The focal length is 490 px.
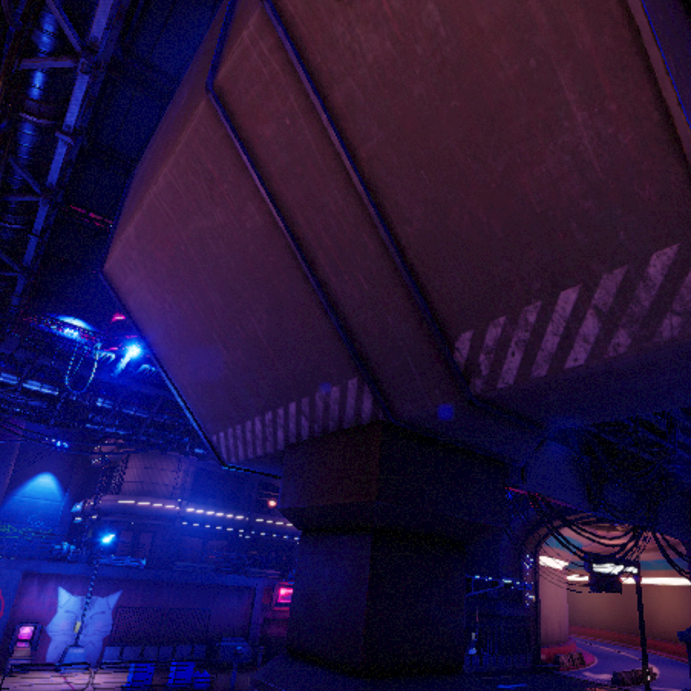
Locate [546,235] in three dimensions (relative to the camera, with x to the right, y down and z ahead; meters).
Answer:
(1.86, -0.99, 4.53)

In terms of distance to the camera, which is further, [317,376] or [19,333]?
[19,333]

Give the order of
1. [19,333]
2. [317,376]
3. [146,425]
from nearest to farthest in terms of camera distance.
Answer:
[317,376] < [146,425] < [19,333]

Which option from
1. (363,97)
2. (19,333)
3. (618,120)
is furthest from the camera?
(19,333)

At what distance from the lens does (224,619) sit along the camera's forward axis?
27.3 metres

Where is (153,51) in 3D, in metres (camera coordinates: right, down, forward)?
(-5.47, -8.38, 15.64)

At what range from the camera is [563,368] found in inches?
192

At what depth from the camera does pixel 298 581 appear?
312 inches

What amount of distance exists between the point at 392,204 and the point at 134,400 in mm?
20304

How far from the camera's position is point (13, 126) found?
12.2 meters

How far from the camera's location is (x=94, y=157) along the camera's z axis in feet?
64.2

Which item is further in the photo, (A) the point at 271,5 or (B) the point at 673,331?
(A) the point at 271,5

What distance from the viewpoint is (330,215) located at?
6.16 metres

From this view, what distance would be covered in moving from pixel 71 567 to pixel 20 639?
3399 millimetres

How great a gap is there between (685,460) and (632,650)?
55671 mm

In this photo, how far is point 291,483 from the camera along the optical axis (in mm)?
8399

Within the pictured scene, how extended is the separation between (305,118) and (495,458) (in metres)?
5.76

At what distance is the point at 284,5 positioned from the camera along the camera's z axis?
548 centimetres

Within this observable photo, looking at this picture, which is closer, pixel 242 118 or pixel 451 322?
pixel 451 322

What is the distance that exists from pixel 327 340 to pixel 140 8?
40.4 feet

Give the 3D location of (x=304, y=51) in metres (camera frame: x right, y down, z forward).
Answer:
(-0.41, -3.02, 5.53)

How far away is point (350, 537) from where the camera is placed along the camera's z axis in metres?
7.27

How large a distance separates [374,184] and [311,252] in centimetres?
140
